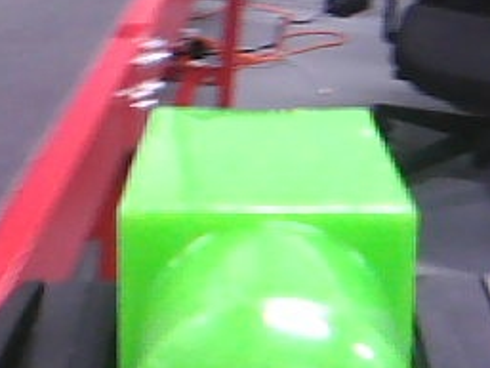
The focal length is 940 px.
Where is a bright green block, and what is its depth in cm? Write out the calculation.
Position in the image: (264, 220)
Edge pixels: (121, 340), (410, 340)
Size in pixels = 410 - 121 = 289 px
Real size: about 2.8 cm
Distance from the camera = focal length * real size / size in pixels = 940 * 2.8 / 289 = 9.1 cm
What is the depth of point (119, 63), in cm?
94.3
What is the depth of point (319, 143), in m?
0.10
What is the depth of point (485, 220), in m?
2.12
